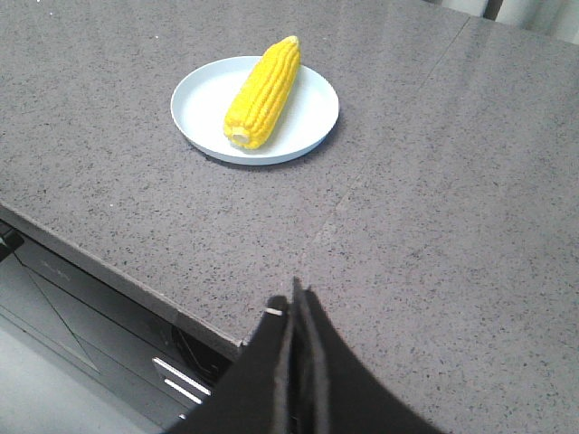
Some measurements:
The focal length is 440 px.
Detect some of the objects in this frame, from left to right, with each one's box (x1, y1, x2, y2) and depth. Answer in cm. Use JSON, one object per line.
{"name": "white plate", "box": [171, 56, 338, 165], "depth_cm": 51.0}
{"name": "yellow corn cob", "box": [223, 36, 300, 149], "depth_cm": 43.6}

